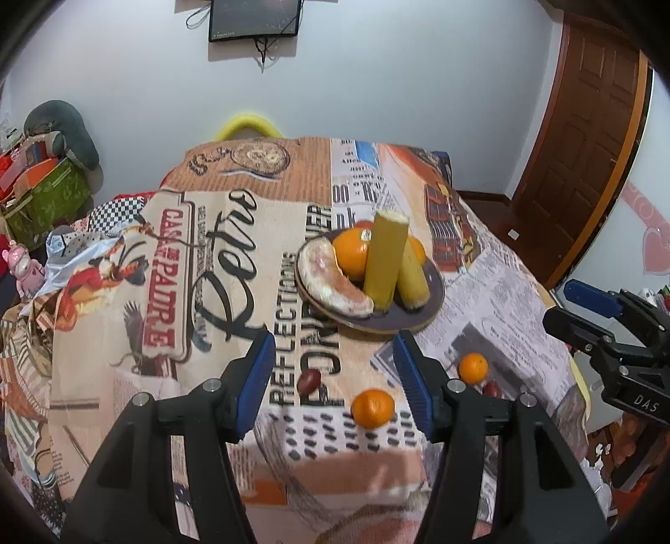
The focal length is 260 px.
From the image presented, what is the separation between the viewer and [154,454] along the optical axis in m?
0.044

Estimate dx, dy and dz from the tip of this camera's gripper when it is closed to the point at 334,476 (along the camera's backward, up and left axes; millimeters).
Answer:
(-29, -134, 0)

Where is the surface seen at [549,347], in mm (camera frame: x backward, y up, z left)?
(-268, -114, -316)

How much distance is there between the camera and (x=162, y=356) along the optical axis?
0.204m

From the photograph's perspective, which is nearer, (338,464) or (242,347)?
(338,464)

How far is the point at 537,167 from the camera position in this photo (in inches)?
58.40

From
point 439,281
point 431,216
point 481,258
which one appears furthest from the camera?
point 431,216

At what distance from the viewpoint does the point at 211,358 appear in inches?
9.12

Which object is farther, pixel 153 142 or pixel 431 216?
pixel 153 142

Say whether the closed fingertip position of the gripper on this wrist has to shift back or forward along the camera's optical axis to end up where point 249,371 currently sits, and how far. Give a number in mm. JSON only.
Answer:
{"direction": "back", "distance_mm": 46}

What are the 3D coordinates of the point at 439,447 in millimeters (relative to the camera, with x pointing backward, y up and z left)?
(-181, -164, -97)

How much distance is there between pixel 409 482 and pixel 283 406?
13.3cm

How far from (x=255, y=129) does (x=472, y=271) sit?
1.168 meters

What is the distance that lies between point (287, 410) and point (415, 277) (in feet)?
0.624

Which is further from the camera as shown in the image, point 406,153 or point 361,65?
point 361,65

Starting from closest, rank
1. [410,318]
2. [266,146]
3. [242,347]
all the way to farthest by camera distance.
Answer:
1. [242,347]
2. [410,318]
3. [266,146]

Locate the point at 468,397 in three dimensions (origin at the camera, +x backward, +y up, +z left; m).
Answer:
(-0.066, -0.040, -0.042)

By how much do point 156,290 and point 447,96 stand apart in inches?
65.39

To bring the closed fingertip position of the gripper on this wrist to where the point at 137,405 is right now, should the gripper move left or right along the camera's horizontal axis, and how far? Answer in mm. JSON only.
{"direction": "left", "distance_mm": 64}

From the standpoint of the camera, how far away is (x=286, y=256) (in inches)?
13.70

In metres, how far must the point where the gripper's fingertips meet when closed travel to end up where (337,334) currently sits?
0.145

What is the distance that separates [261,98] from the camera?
1.002 m

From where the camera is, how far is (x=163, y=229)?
0.330m

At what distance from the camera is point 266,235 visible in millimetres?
371

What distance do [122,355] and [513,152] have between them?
2.441m

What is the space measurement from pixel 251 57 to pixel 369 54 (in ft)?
1.874

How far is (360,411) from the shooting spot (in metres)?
0.193
